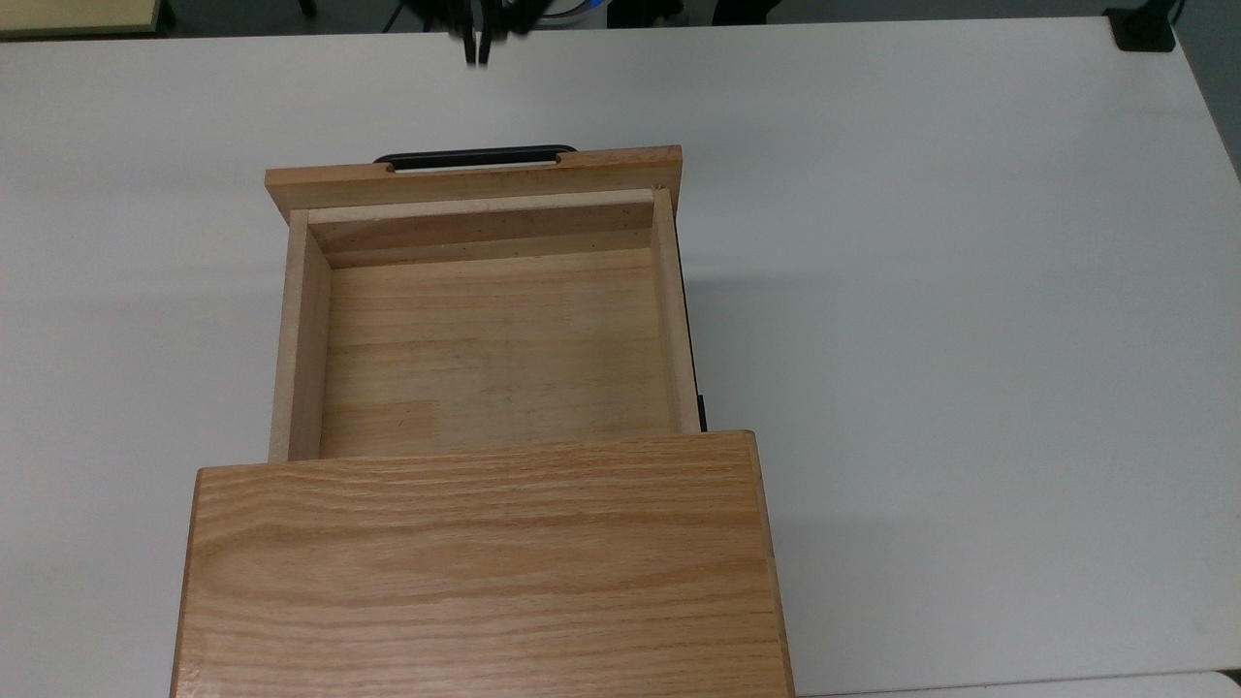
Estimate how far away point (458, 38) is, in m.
0.676
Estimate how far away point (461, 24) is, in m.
0.655
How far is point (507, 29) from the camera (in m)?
0.659
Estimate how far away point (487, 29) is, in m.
0.659
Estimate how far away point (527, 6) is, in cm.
63.8
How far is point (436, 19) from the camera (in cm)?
65.0
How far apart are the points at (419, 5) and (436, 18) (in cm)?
1.8
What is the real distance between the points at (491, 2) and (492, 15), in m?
0.015
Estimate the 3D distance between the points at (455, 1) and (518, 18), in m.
0.049
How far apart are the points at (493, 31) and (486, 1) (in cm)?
3.6
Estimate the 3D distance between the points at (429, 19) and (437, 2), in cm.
1.8
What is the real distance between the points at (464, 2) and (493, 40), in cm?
4.6
